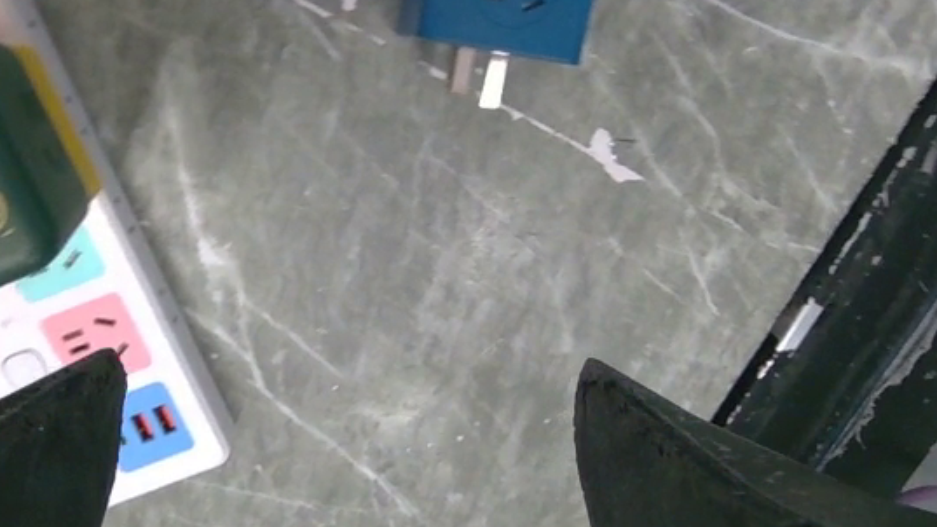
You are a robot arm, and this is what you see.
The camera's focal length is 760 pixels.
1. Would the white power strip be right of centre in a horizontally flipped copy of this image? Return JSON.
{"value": "yes"}
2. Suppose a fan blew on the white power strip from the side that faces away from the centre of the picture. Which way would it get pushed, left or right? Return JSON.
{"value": "right"}
